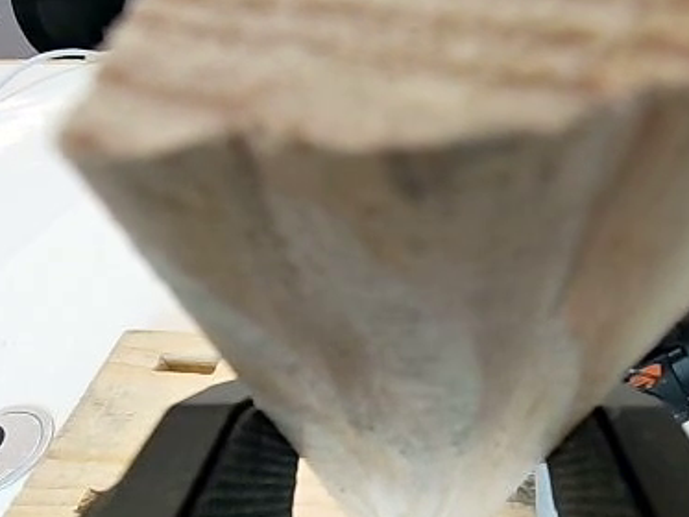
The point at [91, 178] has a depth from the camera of 51 mm.
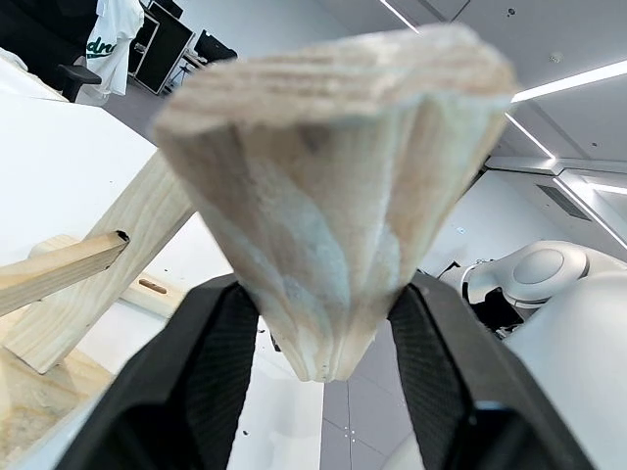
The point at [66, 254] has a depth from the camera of 152 mm.
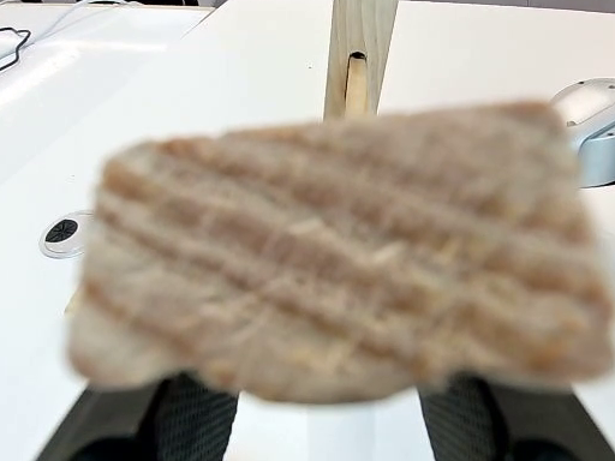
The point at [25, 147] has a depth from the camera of 459 mm.
